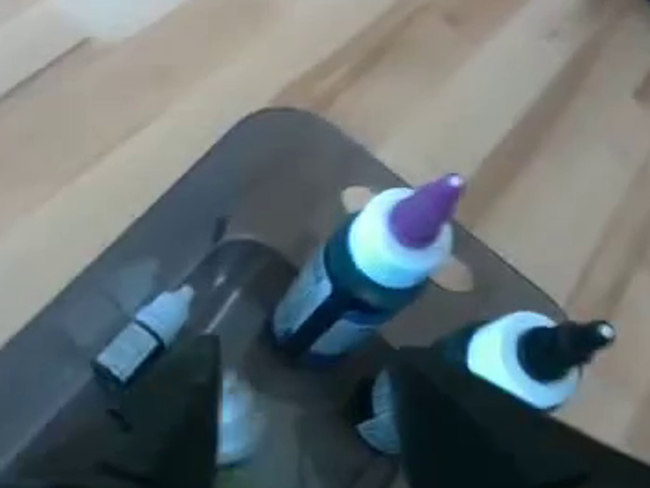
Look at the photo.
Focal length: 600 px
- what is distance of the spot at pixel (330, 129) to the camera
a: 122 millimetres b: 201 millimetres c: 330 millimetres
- c
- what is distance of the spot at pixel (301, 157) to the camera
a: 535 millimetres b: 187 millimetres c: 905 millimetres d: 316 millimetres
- d
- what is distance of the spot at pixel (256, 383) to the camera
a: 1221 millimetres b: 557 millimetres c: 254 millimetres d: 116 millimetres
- c
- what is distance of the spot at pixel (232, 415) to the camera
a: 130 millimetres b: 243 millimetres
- b
